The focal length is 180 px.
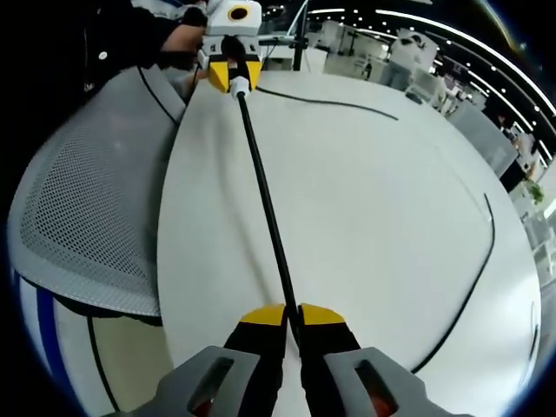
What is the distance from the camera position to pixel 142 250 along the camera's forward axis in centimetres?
14.6

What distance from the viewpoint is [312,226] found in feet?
0.598

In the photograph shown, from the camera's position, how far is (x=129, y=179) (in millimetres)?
158

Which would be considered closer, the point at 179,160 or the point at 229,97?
the point at 179,160

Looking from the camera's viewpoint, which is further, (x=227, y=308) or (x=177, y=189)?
(x=177, y=189)

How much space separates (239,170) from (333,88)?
0.468 metres

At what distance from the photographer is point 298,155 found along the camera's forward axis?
0.796ft

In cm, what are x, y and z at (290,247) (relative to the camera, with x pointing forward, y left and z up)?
(16.8, -0.5, -2.9)

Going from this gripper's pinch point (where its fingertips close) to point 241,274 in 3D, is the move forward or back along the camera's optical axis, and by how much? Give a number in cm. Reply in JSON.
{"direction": "forward", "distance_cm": 2.4}

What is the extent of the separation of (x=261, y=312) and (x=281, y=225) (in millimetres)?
99

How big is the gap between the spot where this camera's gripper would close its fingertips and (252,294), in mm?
35

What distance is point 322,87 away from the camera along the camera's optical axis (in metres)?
0.450

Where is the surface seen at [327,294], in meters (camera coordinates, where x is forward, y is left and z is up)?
(0.145, -0.037, -0.069)

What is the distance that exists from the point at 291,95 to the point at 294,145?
222 millimetres

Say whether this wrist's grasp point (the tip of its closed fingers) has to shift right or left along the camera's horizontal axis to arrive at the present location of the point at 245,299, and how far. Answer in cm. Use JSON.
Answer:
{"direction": "left", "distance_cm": 3.7}

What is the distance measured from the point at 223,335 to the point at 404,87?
3703 mm

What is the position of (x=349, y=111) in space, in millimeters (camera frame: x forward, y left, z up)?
(359, -150, 240)

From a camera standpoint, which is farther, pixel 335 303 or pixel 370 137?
pixel 370 137

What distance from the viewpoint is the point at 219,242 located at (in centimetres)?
16.3

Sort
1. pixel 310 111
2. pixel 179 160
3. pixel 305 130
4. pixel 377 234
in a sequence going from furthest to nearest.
pixel 310 111 > pixel 305 130 > pixel 179 160 > pixel 377 234

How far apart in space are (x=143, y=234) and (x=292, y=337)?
180 mm

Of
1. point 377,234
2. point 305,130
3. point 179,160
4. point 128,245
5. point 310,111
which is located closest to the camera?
point 128,245

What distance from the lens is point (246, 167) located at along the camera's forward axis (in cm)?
22.1

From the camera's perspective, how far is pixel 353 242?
0.576 ft

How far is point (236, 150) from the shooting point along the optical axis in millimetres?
239

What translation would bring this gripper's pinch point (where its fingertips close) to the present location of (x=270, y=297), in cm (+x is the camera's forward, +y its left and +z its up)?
(1.5, 1.6, -0.6)
